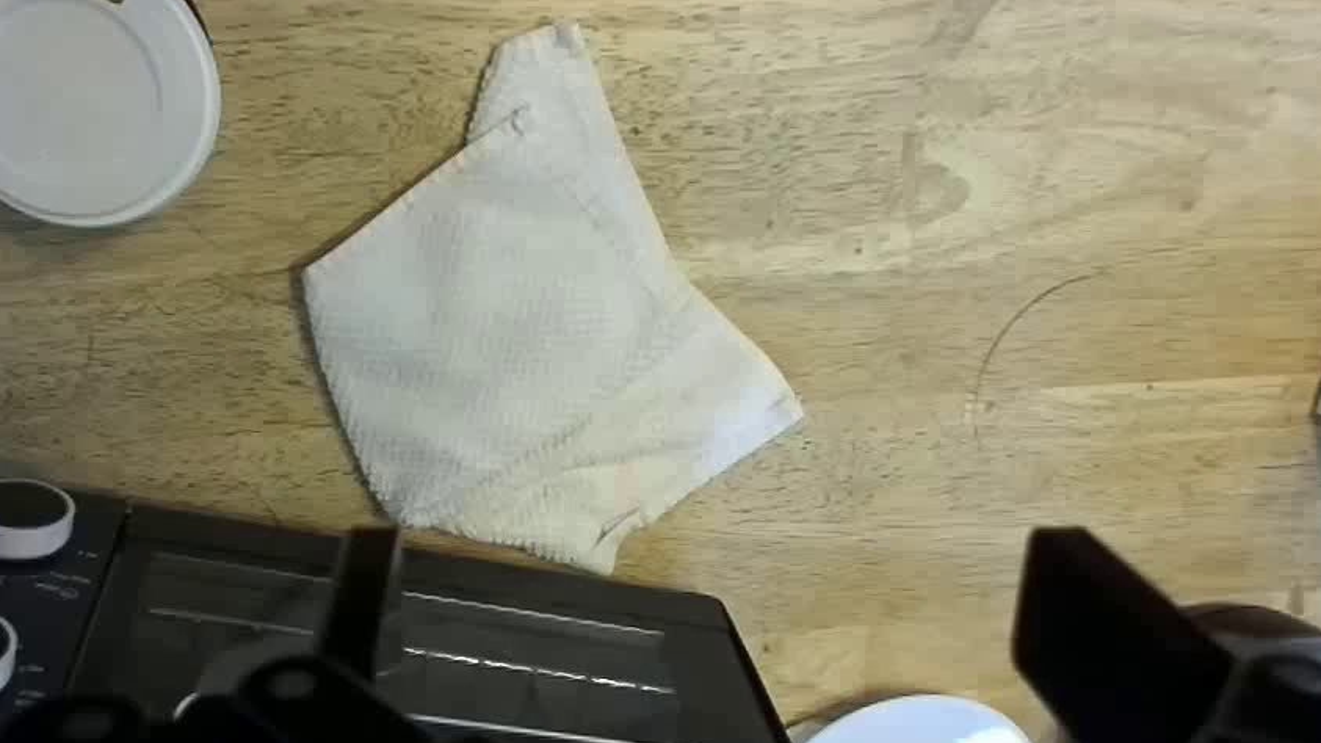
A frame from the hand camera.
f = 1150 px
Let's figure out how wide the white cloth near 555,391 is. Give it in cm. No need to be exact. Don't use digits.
Seventeen centimetres.
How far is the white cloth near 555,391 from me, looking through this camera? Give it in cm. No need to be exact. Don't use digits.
Fifty-four centimetres.
